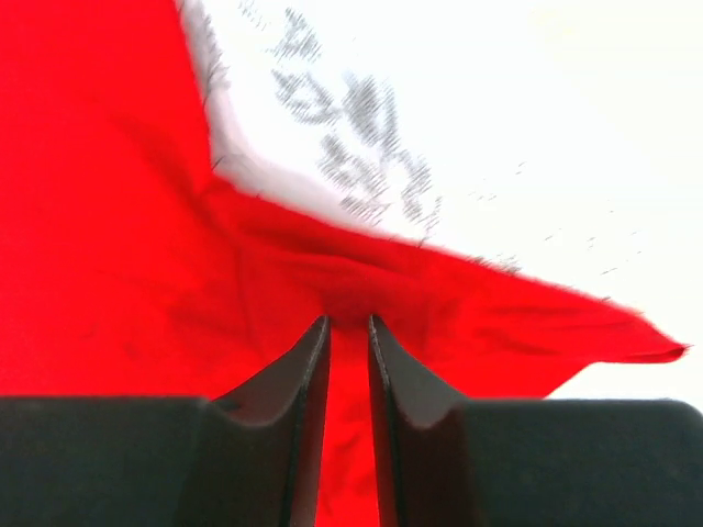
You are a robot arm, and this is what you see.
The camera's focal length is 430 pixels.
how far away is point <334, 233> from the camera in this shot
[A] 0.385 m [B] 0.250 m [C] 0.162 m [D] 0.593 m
C
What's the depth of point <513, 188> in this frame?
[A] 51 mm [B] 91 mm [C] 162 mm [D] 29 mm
C
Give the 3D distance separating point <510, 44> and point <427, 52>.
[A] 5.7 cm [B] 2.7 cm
B
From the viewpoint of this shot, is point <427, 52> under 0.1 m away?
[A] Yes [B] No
B
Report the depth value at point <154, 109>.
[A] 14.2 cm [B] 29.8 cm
A
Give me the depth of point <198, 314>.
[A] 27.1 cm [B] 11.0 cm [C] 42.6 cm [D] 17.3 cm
D
